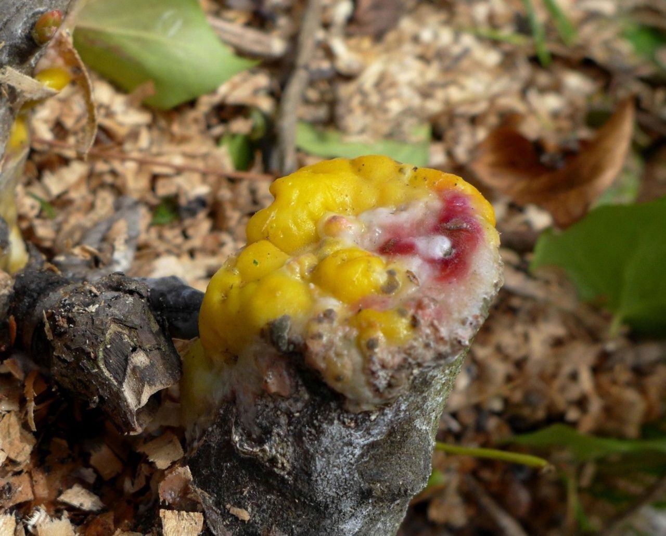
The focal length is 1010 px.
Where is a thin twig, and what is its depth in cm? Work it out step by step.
Location: (156, 162)
Edges: (32, 140), (271, 180)
Size in pixels = √((271 - 32)² + (180 - 140)²) = 242 px
True size ≈ 5.4 cm
Depth = focal length × true size / size in pixels = 1010 × 5.4 / 242 = 22.5 cm
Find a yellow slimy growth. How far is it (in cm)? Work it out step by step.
Location: (318, 257)
Edges: (185, 361), (441, 171)
Size in pixels = √((441 - 185)² + (361 - 171)²) = 319 px
True size ≈ 4.6 cm
Depth = focal length × true size / size in pixels = 1010 × 4.6 / 319 = 14.6 cm
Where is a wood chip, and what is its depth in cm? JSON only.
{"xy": [81, 498], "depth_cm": 16.4}
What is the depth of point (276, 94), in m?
0.27
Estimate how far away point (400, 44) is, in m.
0.30
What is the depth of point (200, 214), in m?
0.24
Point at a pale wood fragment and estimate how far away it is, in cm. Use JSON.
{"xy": [163, 450], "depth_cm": 16.2}
